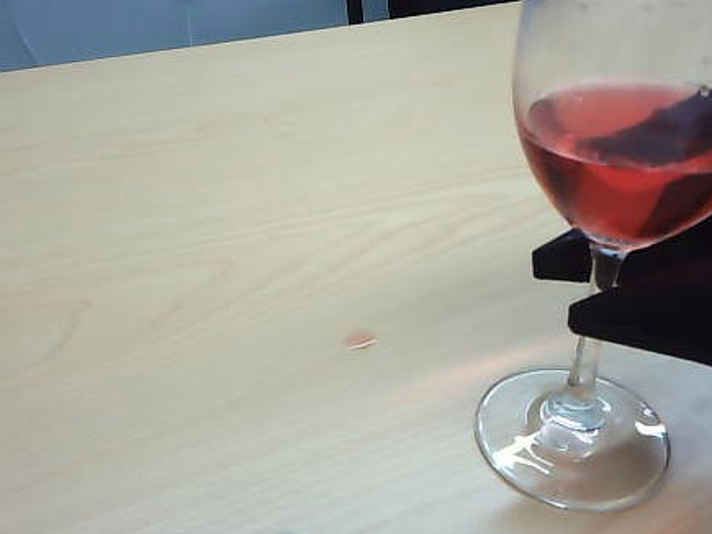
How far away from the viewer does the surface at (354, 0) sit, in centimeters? The camera sees the surface at (354, 0) at a depth of 170.5 cm.
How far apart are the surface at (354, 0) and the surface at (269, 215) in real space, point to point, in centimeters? Straight-line distance, the surface at (354, 0) to the surface at (269, 215): 139.4 cm.
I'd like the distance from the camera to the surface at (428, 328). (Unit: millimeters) The surface at (428, 328) sits 348 mm from the camera.
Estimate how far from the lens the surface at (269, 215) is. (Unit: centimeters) From the viewpoint of this photo, the surface at (269, 215) is 43.7 cm away.
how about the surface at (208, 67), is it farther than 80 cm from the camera nope
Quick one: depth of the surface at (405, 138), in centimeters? The surface at (405, 138) appears at a camera distance of 53.0 cm.
